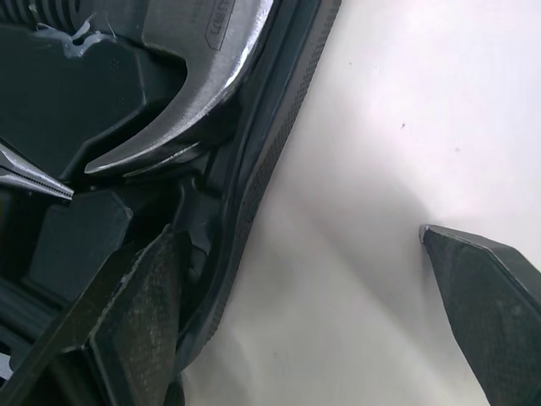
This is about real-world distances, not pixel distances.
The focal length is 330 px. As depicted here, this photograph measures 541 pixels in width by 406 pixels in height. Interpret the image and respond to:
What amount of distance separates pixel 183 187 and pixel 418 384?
0.304ft

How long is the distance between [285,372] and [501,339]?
0.226 feet

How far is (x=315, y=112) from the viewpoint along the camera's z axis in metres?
0.11

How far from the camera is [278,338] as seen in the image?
113mm

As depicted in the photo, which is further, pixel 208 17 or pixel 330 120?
pixel 330 120

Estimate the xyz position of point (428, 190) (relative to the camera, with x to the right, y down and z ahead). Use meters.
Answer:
(0.049, -0.003, 0.104)

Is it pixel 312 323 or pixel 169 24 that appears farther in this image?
pixel 312 323

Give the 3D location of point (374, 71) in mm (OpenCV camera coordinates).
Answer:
(34, -42, 109)

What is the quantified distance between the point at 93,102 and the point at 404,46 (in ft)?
0.31

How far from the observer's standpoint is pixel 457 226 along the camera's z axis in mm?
101

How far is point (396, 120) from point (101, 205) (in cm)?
9.2

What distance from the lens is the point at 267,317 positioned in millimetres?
114

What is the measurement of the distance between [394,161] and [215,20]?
6.6cm

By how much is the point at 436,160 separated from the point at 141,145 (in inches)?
3.39

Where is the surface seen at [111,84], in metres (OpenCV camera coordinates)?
(-0.042, -0.031, 0.090)

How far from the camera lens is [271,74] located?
87mm

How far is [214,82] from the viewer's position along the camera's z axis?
0.08 m

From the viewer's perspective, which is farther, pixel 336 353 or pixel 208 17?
pixel 336 353

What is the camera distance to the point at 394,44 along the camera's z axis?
10.8cm

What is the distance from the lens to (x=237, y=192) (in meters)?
0.10

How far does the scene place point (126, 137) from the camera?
0.300 ft
